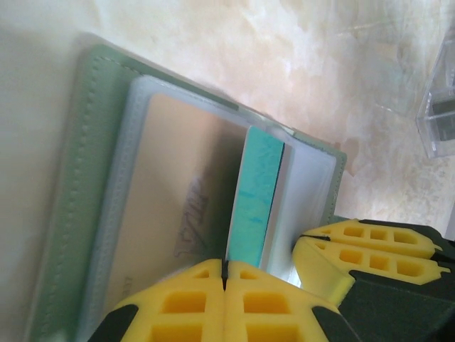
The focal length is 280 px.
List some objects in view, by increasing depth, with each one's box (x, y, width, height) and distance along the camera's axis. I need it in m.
1. green card holder: [26, 46, 320, 295], 0.079 m
2. beige card: [105, 94, 141, 217], 0.101 m
3. clear plastic box: [417, 29, 38, 129], 0.281 m

